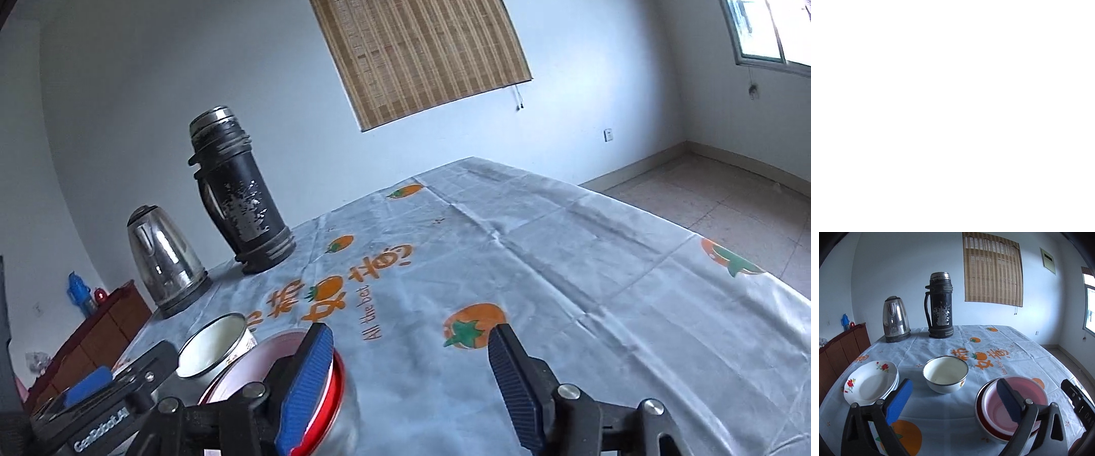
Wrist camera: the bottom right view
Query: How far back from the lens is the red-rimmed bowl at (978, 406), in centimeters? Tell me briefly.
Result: Estimated at 14 centimetres.
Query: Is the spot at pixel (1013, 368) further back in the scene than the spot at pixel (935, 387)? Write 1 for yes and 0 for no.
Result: 1
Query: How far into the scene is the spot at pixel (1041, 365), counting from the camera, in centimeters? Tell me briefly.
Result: Approximately 30 centimetres.
